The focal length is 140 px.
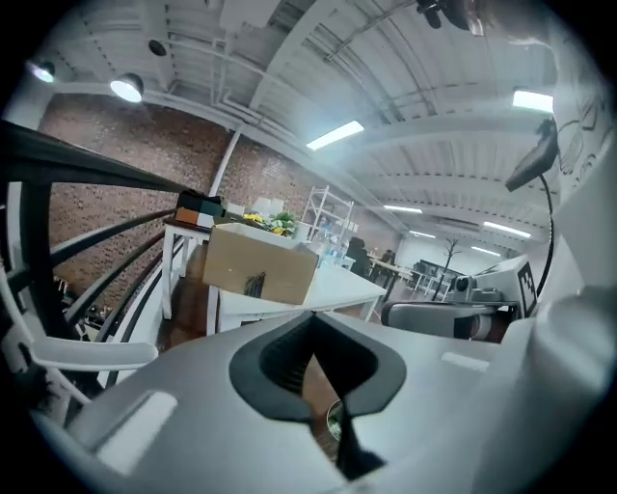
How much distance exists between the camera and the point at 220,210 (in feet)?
2.442

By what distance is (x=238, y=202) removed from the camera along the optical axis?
8.392 ft

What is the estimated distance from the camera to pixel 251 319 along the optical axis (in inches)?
11.66
